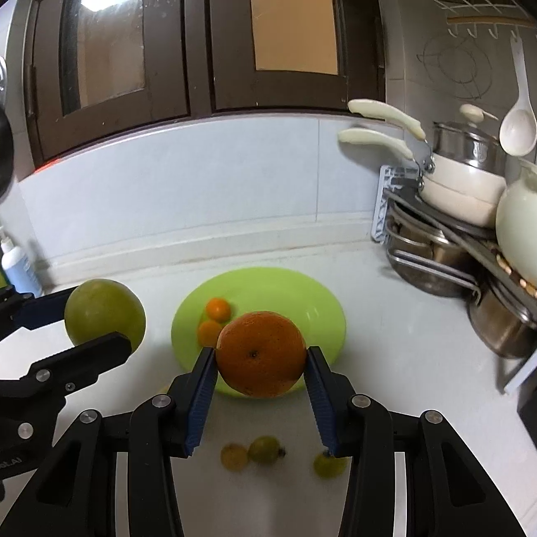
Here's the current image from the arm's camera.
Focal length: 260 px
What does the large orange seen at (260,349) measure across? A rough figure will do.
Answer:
4 centimetres
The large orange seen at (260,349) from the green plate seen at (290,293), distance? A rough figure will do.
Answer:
28 centimetres
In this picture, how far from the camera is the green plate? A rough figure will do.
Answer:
37 centimetres
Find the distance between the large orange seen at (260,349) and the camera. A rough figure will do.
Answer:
10 centimetres
